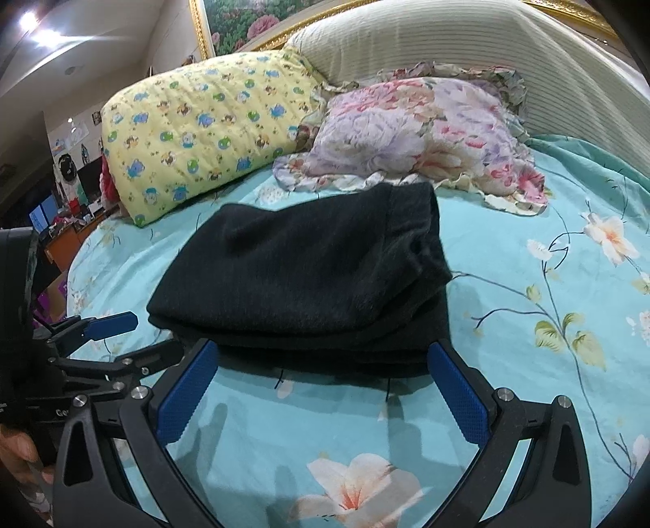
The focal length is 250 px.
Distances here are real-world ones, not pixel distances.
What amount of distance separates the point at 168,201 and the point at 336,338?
425 mm

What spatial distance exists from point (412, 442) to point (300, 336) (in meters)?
0.09

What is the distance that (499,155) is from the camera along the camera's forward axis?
266mm

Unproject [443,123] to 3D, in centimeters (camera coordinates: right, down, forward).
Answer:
(18.4, -21.9, 29.9)

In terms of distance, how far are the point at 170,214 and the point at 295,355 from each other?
0.41m

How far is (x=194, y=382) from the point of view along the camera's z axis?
84 millimetres

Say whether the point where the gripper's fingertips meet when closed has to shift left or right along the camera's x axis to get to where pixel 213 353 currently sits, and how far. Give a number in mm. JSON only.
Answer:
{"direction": "left", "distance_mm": 52}

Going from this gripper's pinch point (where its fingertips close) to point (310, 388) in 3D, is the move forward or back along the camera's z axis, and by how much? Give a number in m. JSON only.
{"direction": "forward", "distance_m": 0.026}

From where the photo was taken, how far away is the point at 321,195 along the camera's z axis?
1.257 ft

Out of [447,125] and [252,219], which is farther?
[447,125]

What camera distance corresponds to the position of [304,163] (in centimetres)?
45.5

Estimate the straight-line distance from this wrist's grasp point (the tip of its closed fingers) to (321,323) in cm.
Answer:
0.8

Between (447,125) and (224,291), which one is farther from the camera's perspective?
(447,125)

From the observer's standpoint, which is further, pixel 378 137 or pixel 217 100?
pixel 217 100

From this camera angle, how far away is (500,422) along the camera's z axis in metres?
0.05

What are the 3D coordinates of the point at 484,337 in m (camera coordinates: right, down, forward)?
(0.119, 0.050, 0.151)

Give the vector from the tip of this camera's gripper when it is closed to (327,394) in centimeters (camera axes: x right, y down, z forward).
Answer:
(0.2, 4.6, 2.0)

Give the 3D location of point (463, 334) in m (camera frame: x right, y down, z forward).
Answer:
(0.104, 0.048, 0.159)

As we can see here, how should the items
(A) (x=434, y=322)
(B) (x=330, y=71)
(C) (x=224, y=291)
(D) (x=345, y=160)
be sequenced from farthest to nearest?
(B) (x=330, y=71) → (D) (x=345, y=160) → (C) (x=224, y=291) → (A) (x=434, y=322)

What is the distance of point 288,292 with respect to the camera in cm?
15.8

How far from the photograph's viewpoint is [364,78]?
413 millimetres

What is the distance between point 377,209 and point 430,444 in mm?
153

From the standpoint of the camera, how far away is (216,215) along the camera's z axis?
237 mm

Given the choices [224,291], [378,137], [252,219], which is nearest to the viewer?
[224,291]

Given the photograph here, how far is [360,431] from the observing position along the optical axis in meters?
0.12

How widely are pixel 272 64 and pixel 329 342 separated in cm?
62.6

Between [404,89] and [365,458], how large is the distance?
1.620 ft
